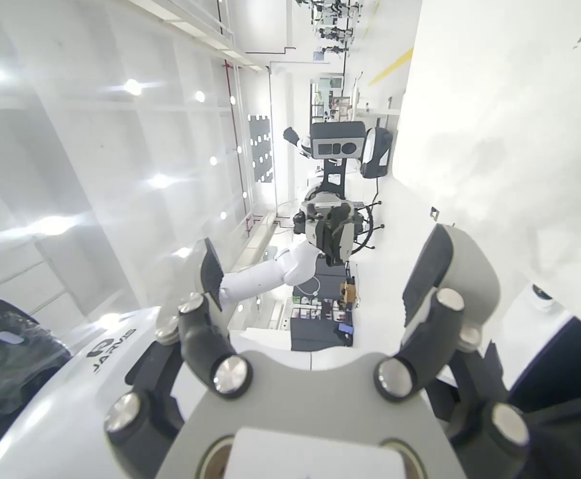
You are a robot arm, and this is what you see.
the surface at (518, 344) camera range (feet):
1.7
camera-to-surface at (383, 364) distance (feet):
0.2
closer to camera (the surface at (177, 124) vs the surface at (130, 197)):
surface at (130, 197)
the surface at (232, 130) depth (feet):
23.5
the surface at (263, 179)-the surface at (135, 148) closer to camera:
surface at (135, 148)
